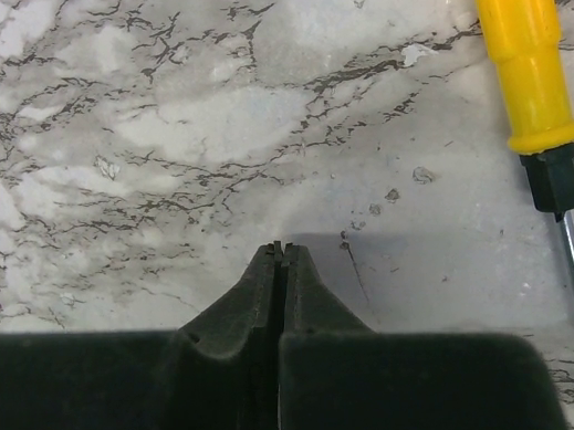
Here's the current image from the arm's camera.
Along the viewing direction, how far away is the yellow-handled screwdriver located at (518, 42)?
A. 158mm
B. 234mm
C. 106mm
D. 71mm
C. 106mm
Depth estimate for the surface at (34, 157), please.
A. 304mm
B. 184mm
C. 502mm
B. 184mm
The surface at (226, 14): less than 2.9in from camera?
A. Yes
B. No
B. No
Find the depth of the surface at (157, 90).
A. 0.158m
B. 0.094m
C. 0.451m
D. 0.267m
A. 0.158m
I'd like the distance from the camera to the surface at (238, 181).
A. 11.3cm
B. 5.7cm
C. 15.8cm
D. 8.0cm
C. 15.8cm
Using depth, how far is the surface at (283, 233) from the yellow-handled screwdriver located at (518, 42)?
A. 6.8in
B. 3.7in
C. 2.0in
B. 3.7in
